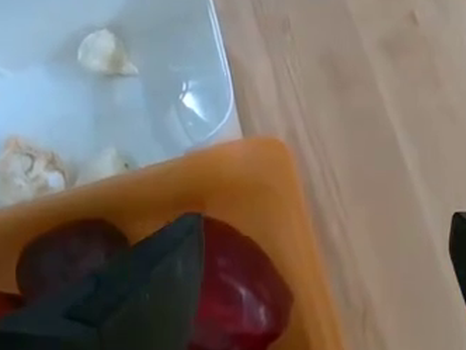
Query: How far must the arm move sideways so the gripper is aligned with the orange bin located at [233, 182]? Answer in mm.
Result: left: 47 mm
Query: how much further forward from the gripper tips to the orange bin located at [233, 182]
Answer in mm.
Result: 147 mm
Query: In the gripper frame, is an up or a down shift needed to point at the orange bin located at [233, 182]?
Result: down
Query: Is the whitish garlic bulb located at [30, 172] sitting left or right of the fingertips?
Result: left
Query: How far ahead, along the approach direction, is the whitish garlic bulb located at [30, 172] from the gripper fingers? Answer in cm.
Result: 15.5 cm
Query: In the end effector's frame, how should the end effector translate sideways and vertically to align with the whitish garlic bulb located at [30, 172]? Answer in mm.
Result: left: 171 mm, down: 49 mm
